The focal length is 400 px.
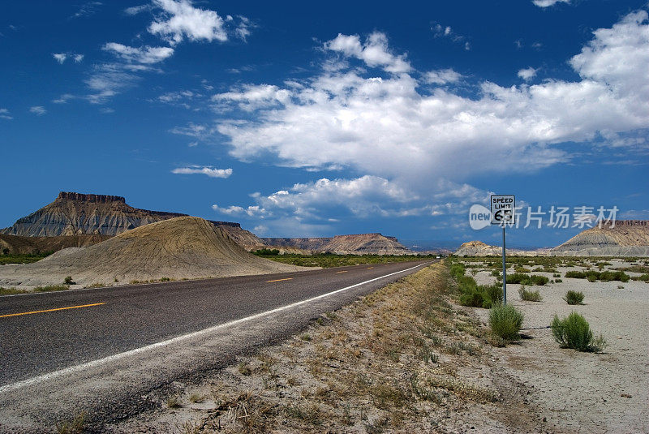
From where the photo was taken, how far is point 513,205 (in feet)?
35.3

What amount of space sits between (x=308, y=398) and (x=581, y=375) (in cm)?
488

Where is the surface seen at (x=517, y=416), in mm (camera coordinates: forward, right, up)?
(4637, 2234, -2314)

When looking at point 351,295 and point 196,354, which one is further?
point 351,295

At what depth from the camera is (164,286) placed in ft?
52.9

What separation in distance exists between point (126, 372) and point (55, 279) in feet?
76.8

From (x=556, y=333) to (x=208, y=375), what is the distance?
7564mm

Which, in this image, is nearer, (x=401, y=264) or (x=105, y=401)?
(x=105, y=401)

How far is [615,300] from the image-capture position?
18.3 m

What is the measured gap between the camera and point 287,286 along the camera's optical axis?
16766 millimetres

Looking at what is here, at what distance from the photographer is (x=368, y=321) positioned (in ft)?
32.5

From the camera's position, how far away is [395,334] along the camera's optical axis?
8.63 metres

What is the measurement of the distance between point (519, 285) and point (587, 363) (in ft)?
74.0

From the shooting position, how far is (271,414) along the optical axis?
395cm

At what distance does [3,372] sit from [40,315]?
4.27 m

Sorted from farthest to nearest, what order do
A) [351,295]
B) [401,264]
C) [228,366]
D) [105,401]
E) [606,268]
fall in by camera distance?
[401,264], [606,268], [351,295], [228,366], [105,401]

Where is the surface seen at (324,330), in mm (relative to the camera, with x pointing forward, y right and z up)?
(8227, 8, -2336)

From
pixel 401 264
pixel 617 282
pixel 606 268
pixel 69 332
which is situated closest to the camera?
pixel 69 332

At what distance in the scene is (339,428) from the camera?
12.7ft

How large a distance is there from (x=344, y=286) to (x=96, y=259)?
2203 cm

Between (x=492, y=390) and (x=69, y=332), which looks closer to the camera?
(x=492, y=390)

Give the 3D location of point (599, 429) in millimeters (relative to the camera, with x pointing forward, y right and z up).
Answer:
(4348, 2986, -2311)

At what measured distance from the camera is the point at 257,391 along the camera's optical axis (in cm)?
455
